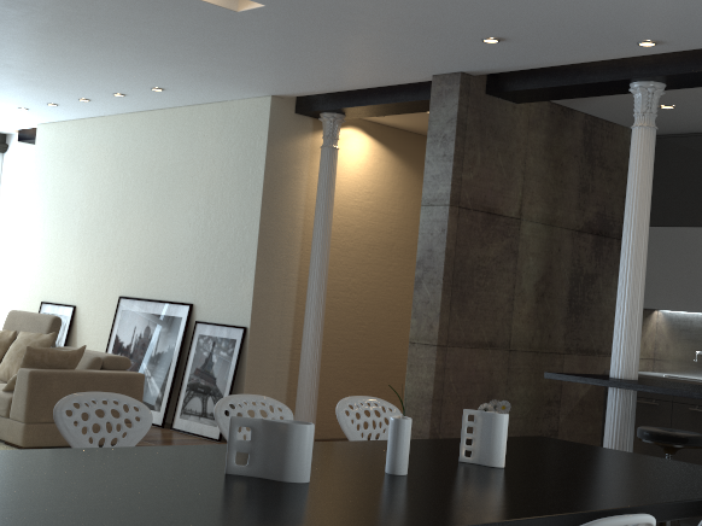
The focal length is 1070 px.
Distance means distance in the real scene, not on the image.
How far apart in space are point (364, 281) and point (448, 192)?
2534 millimetres

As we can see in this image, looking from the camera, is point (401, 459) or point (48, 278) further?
point (48, 278)

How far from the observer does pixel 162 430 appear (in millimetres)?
9370

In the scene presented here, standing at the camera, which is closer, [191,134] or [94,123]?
[191,134]

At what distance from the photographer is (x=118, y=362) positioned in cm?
813

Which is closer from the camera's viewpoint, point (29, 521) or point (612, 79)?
point (29, 521)

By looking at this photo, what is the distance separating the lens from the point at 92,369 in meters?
7.96

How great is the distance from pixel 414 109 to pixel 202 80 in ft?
5.78

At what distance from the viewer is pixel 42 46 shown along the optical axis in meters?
7.96

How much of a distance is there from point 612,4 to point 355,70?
2.49m

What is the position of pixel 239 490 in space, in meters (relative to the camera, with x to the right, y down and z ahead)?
(-0.29, 0.60, 2.80)

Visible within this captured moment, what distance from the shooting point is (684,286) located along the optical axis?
30.7 feet

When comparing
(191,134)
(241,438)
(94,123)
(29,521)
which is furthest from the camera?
(94,123)

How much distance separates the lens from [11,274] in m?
12.9

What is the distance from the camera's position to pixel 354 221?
1000cm

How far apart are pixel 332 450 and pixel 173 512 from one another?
138 cm

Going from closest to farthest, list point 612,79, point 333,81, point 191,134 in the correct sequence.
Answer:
1. point 612,79
2. point 333,81
3. point 191,134

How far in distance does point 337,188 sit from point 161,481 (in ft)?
23.4

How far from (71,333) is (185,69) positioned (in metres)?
3.87

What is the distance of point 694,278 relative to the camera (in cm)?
932

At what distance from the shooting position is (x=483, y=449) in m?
3.79

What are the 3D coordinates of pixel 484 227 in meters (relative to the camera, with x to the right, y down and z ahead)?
(0.98, -0.26, 8.04)

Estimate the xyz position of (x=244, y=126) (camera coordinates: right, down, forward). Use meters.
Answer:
(-0.95, -1.21, 9.42)
